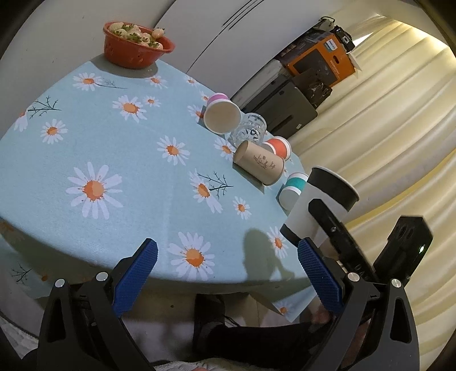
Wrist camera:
Which has the larger depth value, the brown paper cup @ (265, 165) or the black-banded paper cup @ (327, 186)?
Answer:
The brown paper cup.
open gripper how much for the brown paper cup @ (265, 165)? Answer in cm.
Answer:
Close to 5.7 cm.
Please, the length of the brown paper cup @ (265, 165)? Answer in cm.
Answer:
Maybe 10.1 cm.
